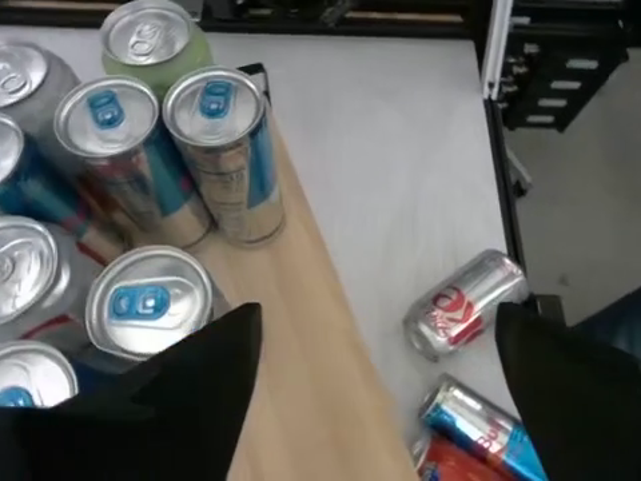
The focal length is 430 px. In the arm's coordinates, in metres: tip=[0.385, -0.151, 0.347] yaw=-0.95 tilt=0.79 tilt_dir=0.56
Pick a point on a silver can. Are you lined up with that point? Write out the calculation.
Silver can: at (452, 314)
Spot straight below the gripper: (334, 401)
Error right in the picture: about 0.115 m
Error up in the picture: about 0.085 m
Picture right, in the arm's axes = (cos(yaw), sin(yaw)) = (cos(-0.95), sin(-0.95)) = (0.582, -0.813)
Picture up, in the arm's axes = (-sin(yaw), cos(yaw)) = (0.813, 0.582)
Move = error right * picture right + error up * picture up = 0.115 * (0.582, -0.813) + 0.085 * (0.813, 0.582) = (0.136, -0.044) m
Goal = tip + move = (0.385, -0.151) + (0.136, -0.044) = (0.521, -0.195) m
Length of the move = sqrt(0.136^2 + (-0.044)^2) = 0.143 m
Lined up (within 0.02 m)? 0.143 >= 0.02, so no
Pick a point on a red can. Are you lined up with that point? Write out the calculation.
Red can: at (442, 461)
Spot straight below the gripper: (334, 401)
Error right in the picture: about 0.096 m
Error up in the picture: about -0.039 m
Picture right, in the arm's axes = (cos(yaw), sin(yaw)) = (cos(-0.95), sin(-0.95)) = (0.582, -0.813)
Picture up, in the arm's axes = (-sin(yaw), cos(yaw)) = (0.813, 0.582)
Move = error right * picture right + error up * picture up = 0.096 * (0.582, -0.813) + (-0.039) * (0.813, 0.582) = (0.024, -0.101) m
Goal = tip + move = (0.385, -0.151) + (0.024, -0.101) = (0.409, -0.252) m
Length of the move = sqrt(0.024^2 + (-0.101)^2) = 0.104 m
Lined up (within 0.02 m)? 0.104 >= 0.02, so no
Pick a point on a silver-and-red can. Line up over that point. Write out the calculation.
Silver-and-red can: at (15, 274)
Spot straight below the gripper: (334, 401)
Error right in the picture: about -0.153 m
Error up in the picture: about 0.043 m
Picture right, in the arm's axes = (cos(yaw), sin(yaw)) = (cos(-0.95), sin(-0.95)) = (0.582, -0.813)
Picture up, in the arm's axes = (-sin(yaw), cos(yaw)) = (0.813, 0.582)
Move = error right * picture right + error up * picture up = -0.153 * (0.582, -0.813) + 0.043 * (0.813, 0.582) = (-0.054, 0.149) m
Goal = tip + move = (0.385, -0.151) + (-0.054, 0.149) = (0.331, -0.002) m
Length of the move = sqrt((-0.054)^2 + 0.149^2) = 0.158 m
Lined up to begin with (within 0.02 m)? 0.158 >= 0.02, so no
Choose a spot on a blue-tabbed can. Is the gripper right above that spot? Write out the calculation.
Blue-tabbed can: at (457, 413)
Spot straight below the gripper: (334, 401)
Error right in the picture: about 0.115 m
Error up in the picture: about -0.001 m
Picture right, in the arm's axes = (cos(yaw), sin(yaw)) = (cos(-0.95), sin(-0.95)) = (0.582, -0.813)
Picture up, in the arm's axes = (-sin(yaw), cos(yaw)) = (0.813, 0.582)
Move = error right * picture right + error up * picture up = 0.115 * (0.582, -0.813) + (-0.001) * (0.813, 0.582) = (0.066, -0.094) m
Goal = tip + move = (0.385, -0.151) + (0.066, -0.094) = (0.451, -0.245) m
Length of the move = sqrt(0.066^2 + (-0.094)^2) = 0.115 m
Lined up (within 0.02 m)? 0.115 >= 0.02, so no
